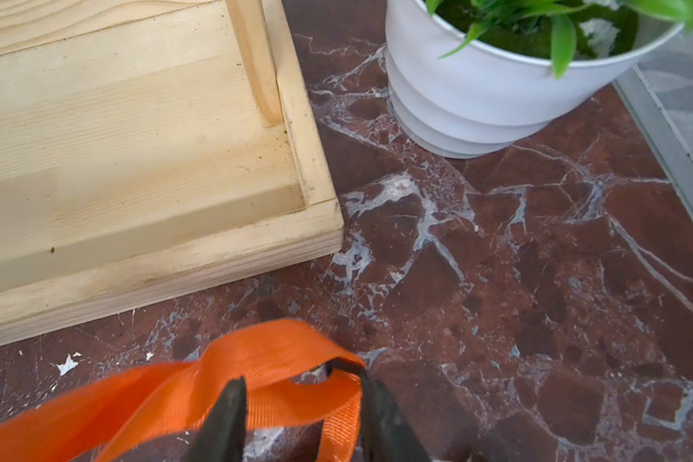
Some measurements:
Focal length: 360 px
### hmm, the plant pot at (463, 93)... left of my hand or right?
right

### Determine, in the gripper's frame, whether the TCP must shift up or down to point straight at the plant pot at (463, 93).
You'd move up.

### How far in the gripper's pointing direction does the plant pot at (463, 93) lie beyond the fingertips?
108 mm along the approach axis.

